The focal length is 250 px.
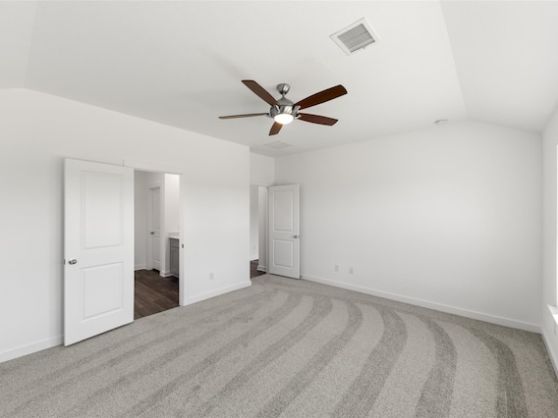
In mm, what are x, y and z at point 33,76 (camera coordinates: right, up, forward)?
(-2270, 1231, 2279)

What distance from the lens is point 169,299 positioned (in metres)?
4.10

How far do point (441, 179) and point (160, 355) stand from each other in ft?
14.0

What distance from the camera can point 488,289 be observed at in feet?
11.2

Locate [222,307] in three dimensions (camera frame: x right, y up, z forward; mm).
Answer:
(-850, -1482, 3748)

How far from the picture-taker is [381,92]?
267 centimetres

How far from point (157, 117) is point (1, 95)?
1.44m

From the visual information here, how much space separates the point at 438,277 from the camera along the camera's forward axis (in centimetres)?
380

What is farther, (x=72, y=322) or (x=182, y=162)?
(x=182, y=162)

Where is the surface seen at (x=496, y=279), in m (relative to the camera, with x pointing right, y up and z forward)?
(2.87, -0.93, 3.37)

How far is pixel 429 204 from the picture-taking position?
12.7 ft

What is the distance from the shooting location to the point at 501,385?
2.17 meters

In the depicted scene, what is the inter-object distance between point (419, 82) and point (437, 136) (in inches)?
66.2

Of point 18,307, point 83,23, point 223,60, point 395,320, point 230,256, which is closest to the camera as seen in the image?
point 83,23

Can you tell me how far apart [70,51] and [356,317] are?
4115 millimetres

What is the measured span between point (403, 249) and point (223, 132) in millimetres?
3482

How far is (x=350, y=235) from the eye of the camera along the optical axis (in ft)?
15.6

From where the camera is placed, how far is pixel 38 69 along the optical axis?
85.5 inches

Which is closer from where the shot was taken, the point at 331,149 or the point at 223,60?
the point at 223,60

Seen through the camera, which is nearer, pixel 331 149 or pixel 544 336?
pixel 544 336

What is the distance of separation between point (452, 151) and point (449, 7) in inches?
105

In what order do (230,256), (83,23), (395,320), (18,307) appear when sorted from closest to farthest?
(83,23) < (18,307) < (395,320) < (230,256)

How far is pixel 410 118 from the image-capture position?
3.44 meters
